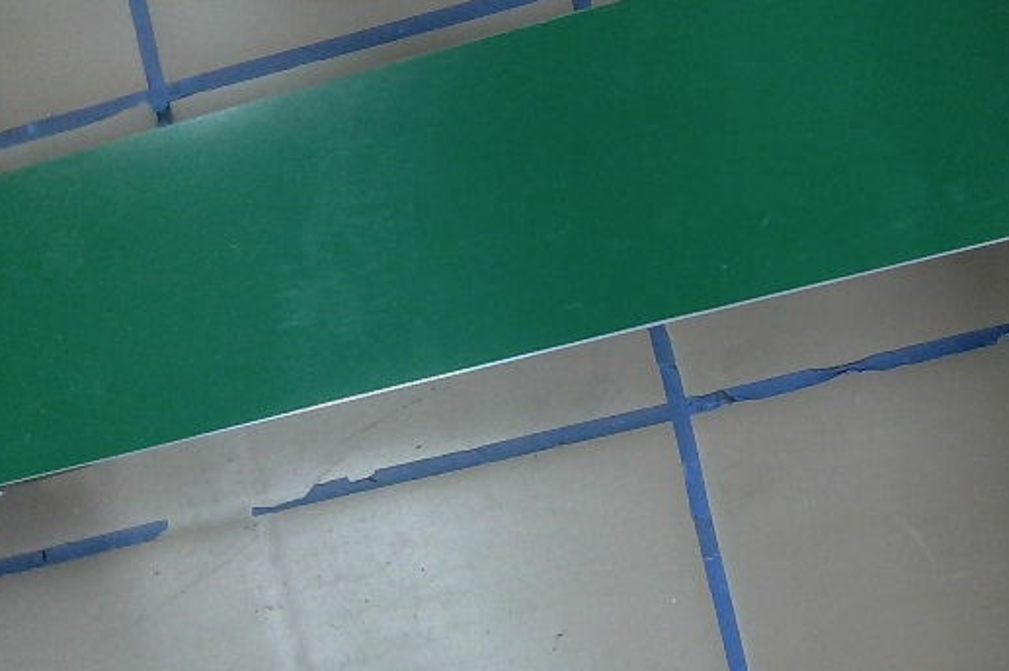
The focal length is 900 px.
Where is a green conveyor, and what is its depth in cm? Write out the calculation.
Location: (970, 77)
Edge pixels: (556, 22), (630, 327)
Apparent span = sqrt((630 - 556)**2 + (327 - 22)**2) = 314 px
Actual span ~ 14.7 cm
Distance from the camera = focal length * actual span / apparent span = 900 * 14.7 / 314 = 42.1 cm
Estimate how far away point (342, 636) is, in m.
0.522
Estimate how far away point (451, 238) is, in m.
0.429
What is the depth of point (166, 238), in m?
0.440
